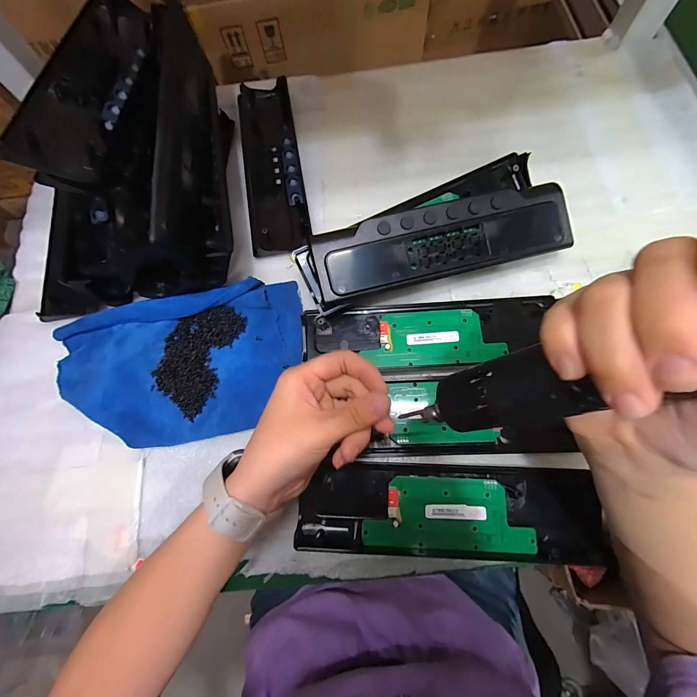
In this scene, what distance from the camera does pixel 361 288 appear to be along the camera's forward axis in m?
0.28

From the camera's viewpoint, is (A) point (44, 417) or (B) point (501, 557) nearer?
(B) point (501, 557)

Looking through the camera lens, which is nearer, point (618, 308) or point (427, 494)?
point (618, 308)

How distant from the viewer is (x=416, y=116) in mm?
393

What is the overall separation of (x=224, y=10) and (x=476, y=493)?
3.336 feet

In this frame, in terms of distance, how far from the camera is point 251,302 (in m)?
0.33

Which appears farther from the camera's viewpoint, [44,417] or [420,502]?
[44,417]

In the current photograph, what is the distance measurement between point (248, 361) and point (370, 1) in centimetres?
90.6

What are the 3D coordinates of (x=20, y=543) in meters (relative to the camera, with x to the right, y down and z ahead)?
(-0.292, 0.174, 0.285)

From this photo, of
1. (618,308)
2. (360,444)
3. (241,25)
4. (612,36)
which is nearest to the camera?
(618,308)

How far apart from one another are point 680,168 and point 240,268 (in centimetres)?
48.1

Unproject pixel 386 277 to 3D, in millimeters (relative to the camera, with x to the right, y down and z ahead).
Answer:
(34, -64, 287)

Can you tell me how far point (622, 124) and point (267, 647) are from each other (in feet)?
2.36

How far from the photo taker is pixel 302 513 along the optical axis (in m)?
0.27

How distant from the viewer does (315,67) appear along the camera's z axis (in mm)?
816

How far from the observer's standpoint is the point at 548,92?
388 millimetres

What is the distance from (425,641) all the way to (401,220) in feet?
1.32

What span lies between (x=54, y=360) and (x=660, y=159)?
2.194ft

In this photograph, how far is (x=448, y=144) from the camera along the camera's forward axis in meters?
0.38

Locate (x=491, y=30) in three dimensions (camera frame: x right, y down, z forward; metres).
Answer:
(0.371, -0.823, 0.830)

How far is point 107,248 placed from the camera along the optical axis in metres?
0.28

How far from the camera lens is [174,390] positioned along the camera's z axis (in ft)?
1.02

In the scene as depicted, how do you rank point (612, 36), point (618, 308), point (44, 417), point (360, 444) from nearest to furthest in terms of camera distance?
point (618, 308)
point (360, 444)
point (44, 417)
point (612, 36)
